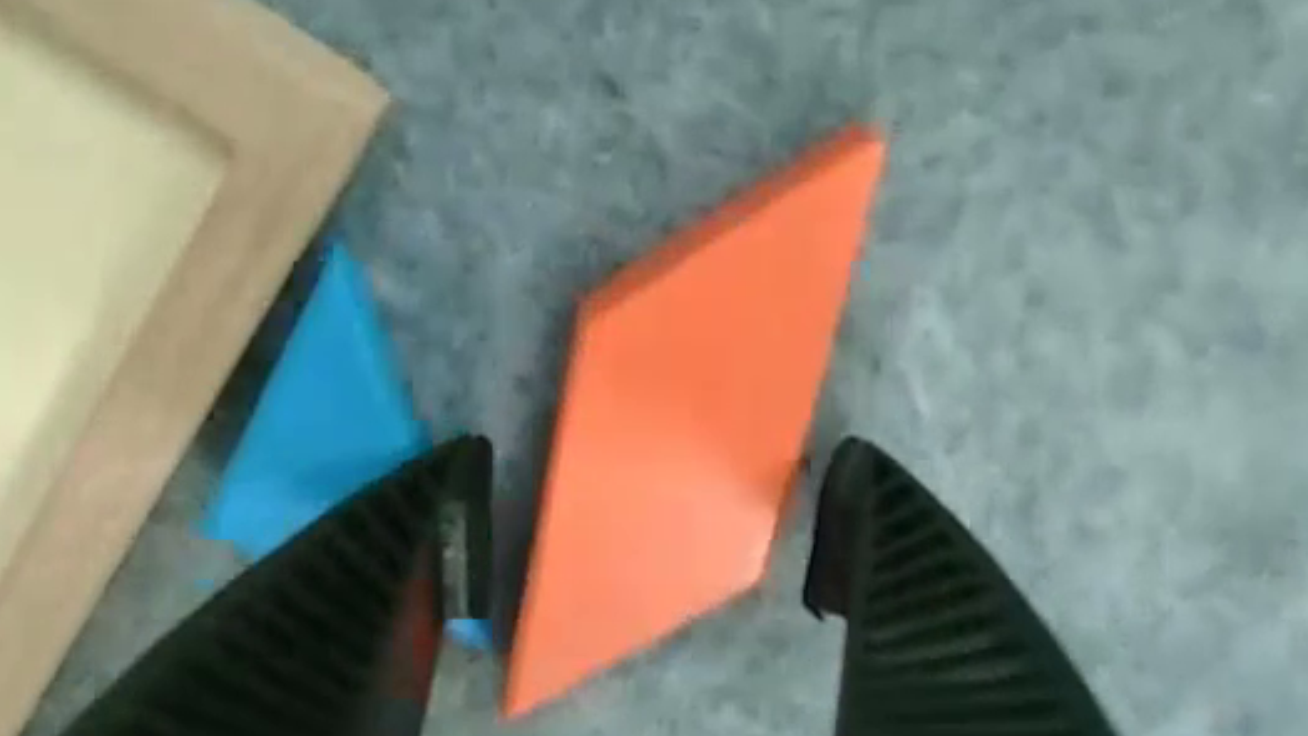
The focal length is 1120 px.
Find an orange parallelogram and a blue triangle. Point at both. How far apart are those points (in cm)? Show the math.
Orange parallelogram: pixel (692, 409), depth ~ 11.6 cm
Blue triangle: pixel (317, 414), depth ~ 11.7 cm
Offset across the image ~ 3.9 cm
Depth offset = 11.7 - 11.6 = 0.1 cm
Total distance = sqrt(offset across the image**2 + depth offset**2) = sqrt(3.9**2 + 0.1**2) = 3.9 cm
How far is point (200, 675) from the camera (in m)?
0.087
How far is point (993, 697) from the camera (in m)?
0.086
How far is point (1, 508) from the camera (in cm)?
12.6
